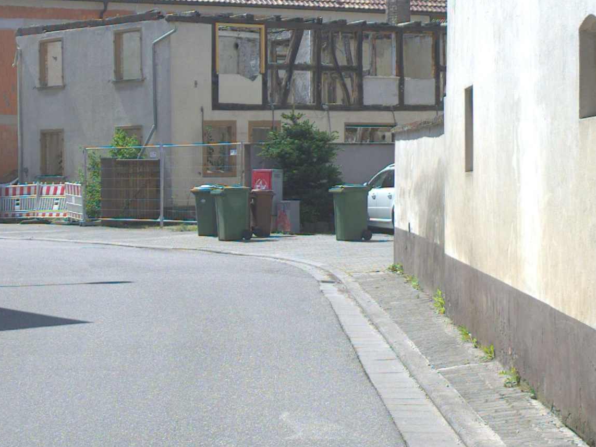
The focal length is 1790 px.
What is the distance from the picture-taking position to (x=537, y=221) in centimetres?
1120

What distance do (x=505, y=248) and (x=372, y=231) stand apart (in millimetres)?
21536

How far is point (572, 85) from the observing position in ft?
31.9

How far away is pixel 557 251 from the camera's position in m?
10.5

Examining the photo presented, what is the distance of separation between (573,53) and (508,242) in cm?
329

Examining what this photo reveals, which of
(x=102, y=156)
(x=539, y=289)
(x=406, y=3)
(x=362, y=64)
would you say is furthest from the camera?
(x=406, y=3)

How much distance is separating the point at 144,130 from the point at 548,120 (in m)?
38.9

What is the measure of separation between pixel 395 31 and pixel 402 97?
418cm

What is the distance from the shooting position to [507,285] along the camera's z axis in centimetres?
1285

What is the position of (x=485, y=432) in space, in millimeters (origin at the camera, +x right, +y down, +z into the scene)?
(1029, 1141, 9856)

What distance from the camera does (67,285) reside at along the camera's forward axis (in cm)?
2142

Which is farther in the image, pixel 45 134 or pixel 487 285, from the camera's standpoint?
pixel 45 134

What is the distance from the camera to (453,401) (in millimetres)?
11176

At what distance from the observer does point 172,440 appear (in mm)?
9802

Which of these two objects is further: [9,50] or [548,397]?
[9,50]

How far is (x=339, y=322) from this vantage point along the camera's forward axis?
1692 centimetres

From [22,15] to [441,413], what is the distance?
46655mm

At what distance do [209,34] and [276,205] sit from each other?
32.6 ft

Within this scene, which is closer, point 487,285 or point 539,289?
point 539,289

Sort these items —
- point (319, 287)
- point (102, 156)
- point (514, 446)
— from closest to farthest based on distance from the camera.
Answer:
point (514, 446)
point (319, 287)
point (102, 156)

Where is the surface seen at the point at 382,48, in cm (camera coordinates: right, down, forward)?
(252, -516, 5289)

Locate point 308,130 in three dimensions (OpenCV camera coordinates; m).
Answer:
(0.23, -2.02, 38.90)

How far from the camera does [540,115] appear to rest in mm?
11070
